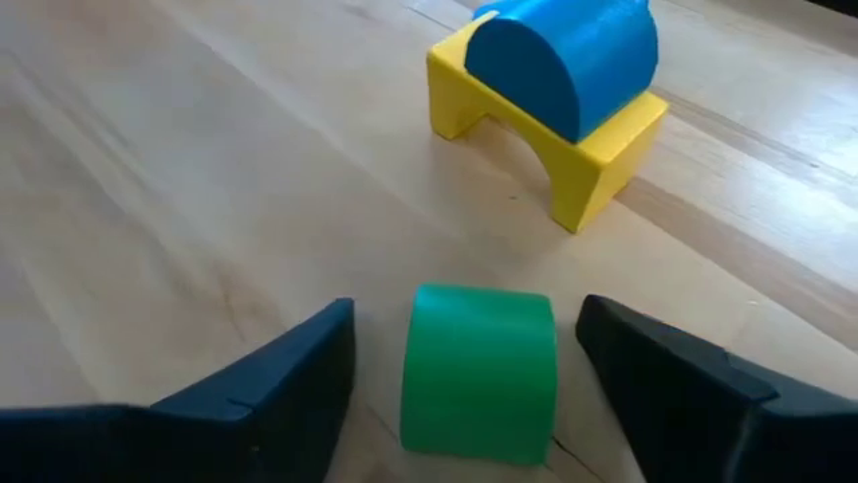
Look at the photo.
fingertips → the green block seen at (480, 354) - 1.2 in
